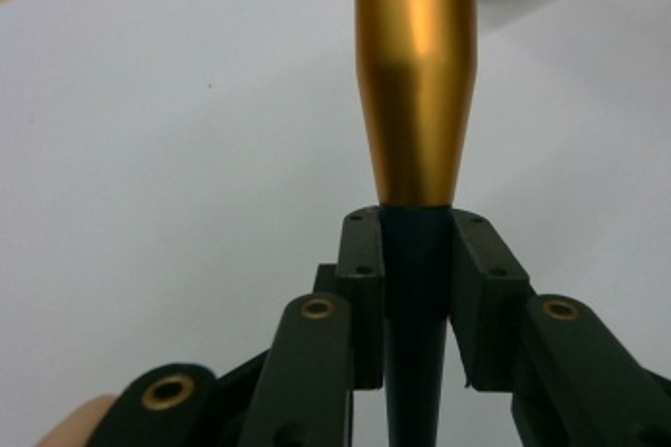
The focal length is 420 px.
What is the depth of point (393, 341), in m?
0.090
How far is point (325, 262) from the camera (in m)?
0.202
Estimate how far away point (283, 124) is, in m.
0.247
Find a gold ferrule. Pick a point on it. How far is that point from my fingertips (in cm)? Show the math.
Where the fingertips would meet: pixel (414, 243), depth ≈ 11.4 cm
Gold ferrule: pixel (414, 16), depth ≈ 7.1 cm
Forward = object depth − fingertip depth = 7.1 − 11.4 = -4.3 cm
Right of the fingertips ≈ -0.3 cm
Down from the fingertips ≈ -4.1 cm
Total distance = √(forward² + right² + down²) = √((-4.3)² + (-0.3)² + (-4.1)²) = 5.9 cm
